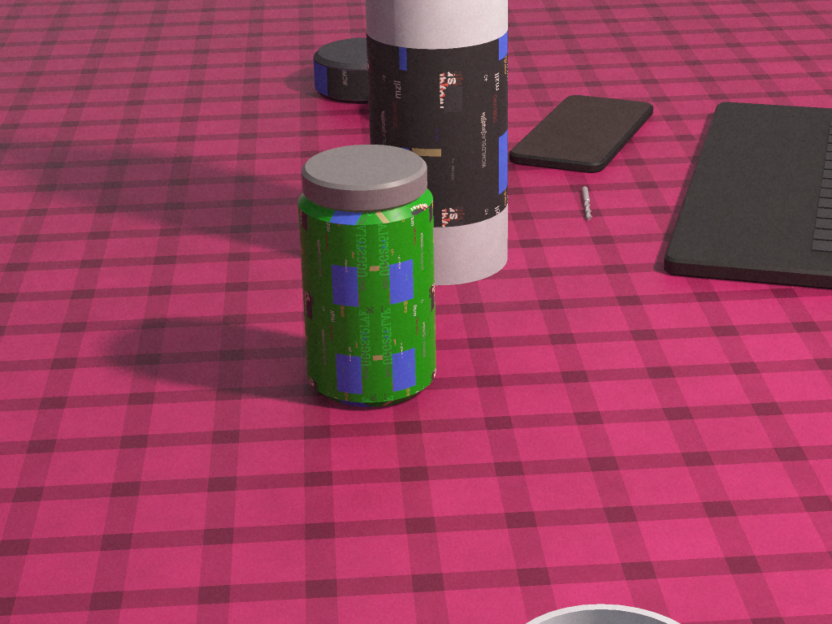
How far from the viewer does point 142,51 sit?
5.127 ft

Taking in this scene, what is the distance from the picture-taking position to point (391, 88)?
3.368 ft

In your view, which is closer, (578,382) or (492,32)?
(578,382)

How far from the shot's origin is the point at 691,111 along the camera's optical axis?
1371 millimetres

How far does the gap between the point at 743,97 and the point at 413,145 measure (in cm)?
46.6

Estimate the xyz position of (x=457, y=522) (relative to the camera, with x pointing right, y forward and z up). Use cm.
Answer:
(2.0, 81.8, -10.2)

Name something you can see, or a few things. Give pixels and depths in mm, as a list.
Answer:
- jar [368,274]: 885 mm

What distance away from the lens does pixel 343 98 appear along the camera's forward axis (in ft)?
4.611

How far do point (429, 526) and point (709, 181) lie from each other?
18.59 inches

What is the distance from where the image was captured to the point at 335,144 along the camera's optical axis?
1.318 meters

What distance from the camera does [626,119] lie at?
1332mm

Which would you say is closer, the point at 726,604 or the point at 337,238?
the point at 726,604

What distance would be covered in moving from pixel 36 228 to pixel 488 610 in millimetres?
550

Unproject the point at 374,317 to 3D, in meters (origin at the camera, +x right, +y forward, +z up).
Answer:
(-0.022, 0.896, -0.003)

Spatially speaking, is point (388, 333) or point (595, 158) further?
point (595, 158)

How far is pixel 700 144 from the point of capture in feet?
4.264

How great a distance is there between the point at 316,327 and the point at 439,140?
6.93 inches

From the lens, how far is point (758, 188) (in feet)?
3.866
